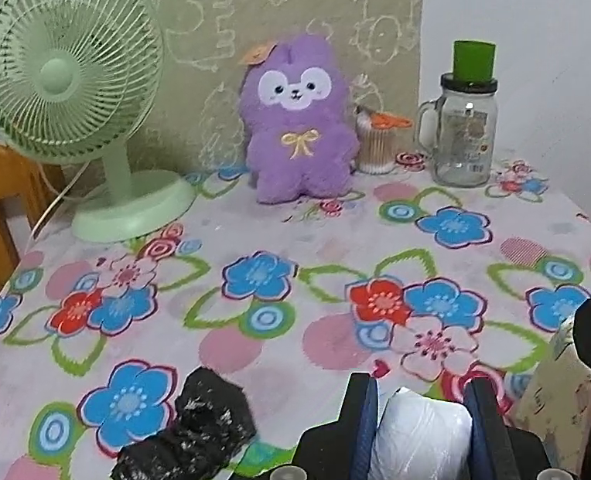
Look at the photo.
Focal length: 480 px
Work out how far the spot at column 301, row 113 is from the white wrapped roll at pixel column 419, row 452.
In the real scene, the spot at column 301, row 113 and the white wrapped roll at pixel column 419, row 452 are separated by 52.2 cm, point to point.

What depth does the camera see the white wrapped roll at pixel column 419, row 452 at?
The white wrapped roll at pixel column 419, row 452 appears at a camera distance of 9.3 cm.

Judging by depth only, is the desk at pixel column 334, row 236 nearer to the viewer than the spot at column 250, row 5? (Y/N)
Y

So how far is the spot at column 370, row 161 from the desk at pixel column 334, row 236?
distance from the spot at column 370, row 161 to the desk at pixel column 334, row 236 is roughly 18.0 cm

